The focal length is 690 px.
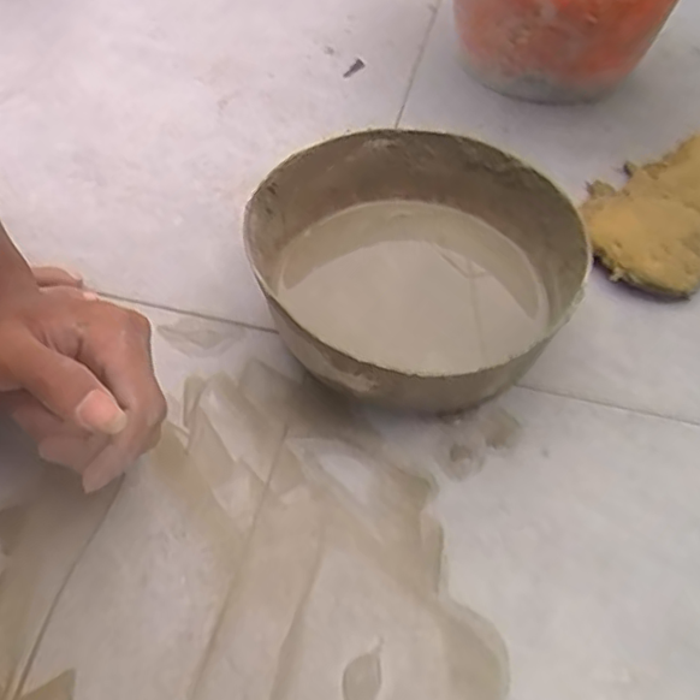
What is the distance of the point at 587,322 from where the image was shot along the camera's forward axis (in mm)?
430

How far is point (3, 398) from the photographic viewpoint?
363 millimetres

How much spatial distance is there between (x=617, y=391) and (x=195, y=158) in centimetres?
34.2

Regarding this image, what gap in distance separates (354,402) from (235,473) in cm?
7.5

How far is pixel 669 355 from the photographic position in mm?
420

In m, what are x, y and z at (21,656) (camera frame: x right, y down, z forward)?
(-0.143, 0.131, 0.308)

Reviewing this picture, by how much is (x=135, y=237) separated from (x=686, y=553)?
0.369 m

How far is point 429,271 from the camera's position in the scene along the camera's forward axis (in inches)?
17.69

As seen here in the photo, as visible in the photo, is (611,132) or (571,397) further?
(611,132)

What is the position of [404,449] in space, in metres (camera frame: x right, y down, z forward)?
(0.028, 0.051, 0.375)

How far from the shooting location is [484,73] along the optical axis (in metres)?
0.583

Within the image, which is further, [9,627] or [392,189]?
[392,189]

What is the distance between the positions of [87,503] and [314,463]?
0.380 feet

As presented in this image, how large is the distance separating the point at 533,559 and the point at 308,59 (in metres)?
0.470

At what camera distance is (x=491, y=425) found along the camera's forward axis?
387mm

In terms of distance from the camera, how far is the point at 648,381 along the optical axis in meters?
0.407

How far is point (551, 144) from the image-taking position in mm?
574

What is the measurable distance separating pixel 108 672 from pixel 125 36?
0.577 metres

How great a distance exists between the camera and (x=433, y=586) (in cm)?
33.5

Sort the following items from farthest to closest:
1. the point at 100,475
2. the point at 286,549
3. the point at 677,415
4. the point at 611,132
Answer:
the point at 611,132 → the point at 677,415 → the point at 286,549 → the point at 100,475

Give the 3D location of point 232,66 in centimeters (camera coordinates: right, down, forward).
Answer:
(-10.8, -26.0, 60.4)

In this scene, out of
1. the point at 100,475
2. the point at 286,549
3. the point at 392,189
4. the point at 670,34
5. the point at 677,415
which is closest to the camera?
the point at 100,475

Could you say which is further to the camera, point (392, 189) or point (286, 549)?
point (392, 189)
